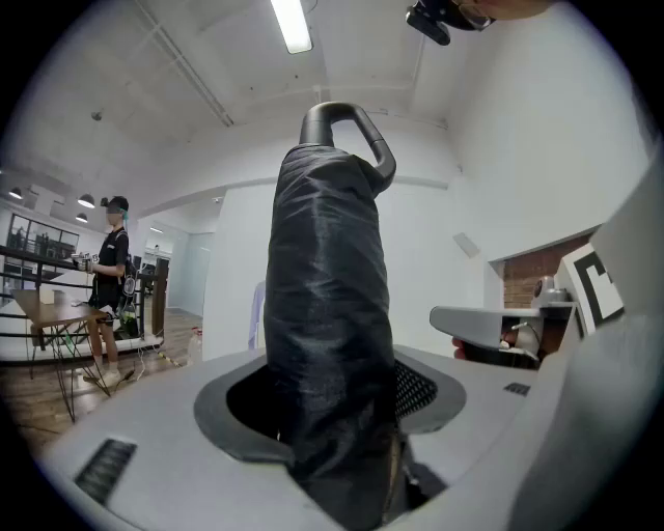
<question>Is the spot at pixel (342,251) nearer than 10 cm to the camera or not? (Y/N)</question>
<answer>Y.</answer>
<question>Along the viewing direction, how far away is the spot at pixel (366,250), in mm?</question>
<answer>Close to 73 mm.</answer>
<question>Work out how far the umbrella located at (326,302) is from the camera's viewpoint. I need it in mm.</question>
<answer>63 mm or so.</answer>
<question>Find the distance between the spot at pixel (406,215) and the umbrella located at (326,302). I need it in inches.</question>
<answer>Estimated: 54.8 in.</answer>
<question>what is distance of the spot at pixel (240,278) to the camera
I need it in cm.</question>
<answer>I'd estimate 134.8 cm.</answer>
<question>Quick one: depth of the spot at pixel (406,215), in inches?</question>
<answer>48.4 in from the camera.</answer>
